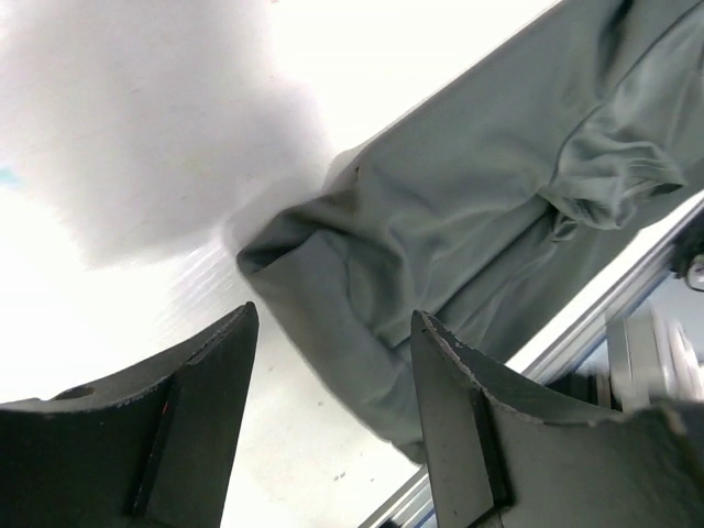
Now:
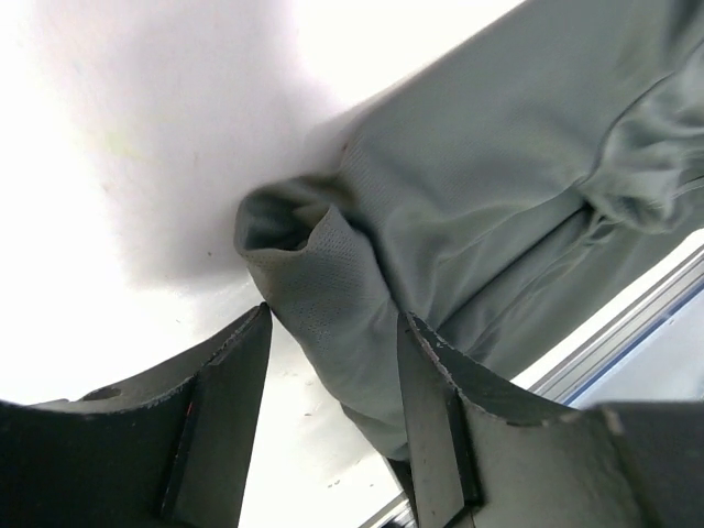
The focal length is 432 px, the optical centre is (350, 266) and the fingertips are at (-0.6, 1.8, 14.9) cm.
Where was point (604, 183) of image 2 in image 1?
[562, 189]
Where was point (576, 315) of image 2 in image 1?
[552, 303]
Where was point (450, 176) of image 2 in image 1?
[441, 188]
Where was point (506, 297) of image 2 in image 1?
[490, 288]
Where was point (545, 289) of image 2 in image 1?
[523, 281]
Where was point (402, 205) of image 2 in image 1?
[401, 214]
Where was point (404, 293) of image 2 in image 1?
[403, 287]
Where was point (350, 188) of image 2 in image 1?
[362, 202]
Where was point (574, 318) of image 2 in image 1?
[551, 306]
